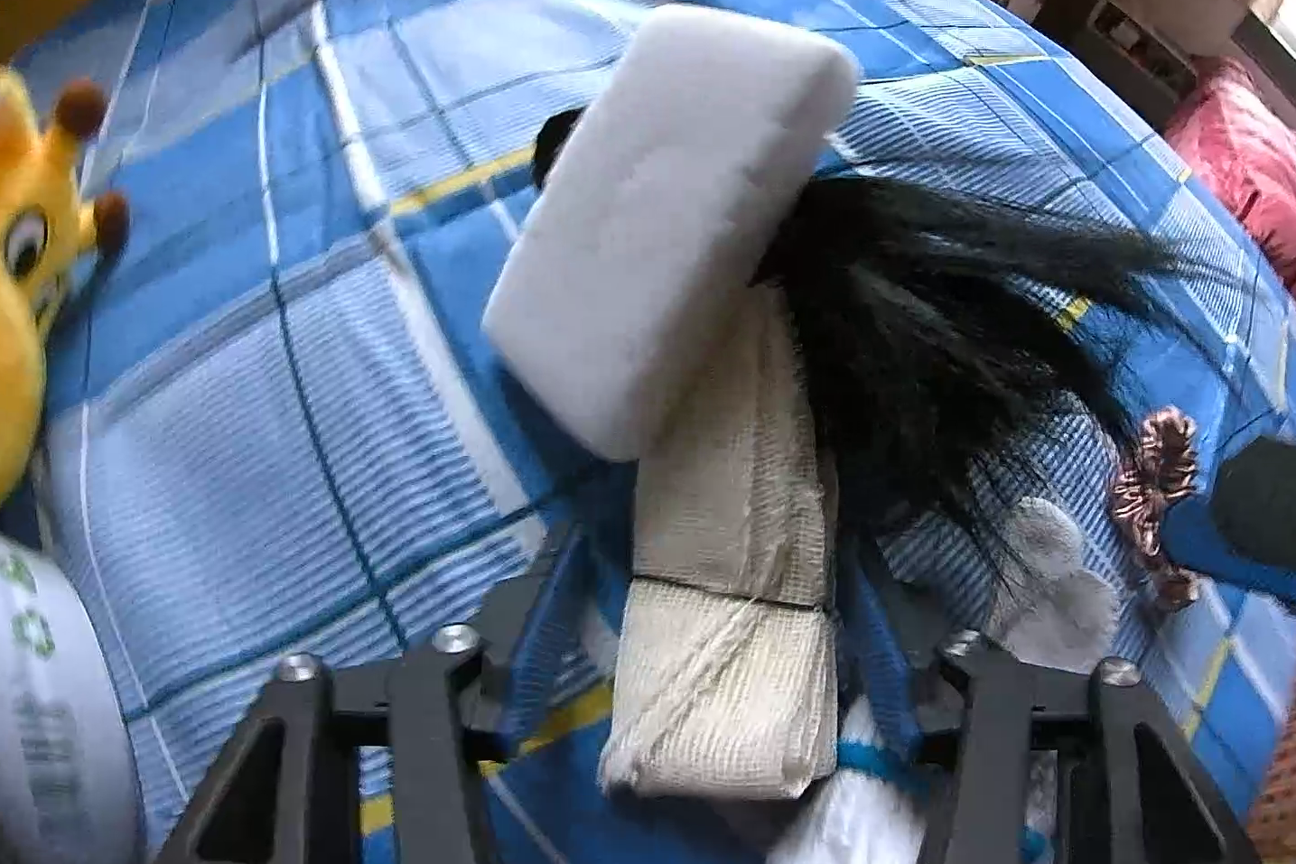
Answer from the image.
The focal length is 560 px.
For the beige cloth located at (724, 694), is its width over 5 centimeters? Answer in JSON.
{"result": false}

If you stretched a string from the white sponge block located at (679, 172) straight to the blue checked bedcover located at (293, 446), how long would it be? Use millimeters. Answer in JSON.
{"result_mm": 119}

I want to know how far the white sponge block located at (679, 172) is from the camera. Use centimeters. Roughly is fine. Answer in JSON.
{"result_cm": 10}

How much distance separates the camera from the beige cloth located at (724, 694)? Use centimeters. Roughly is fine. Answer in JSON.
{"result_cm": 8}

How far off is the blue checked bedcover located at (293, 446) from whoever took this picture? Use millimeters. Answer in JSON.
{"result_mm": 116}

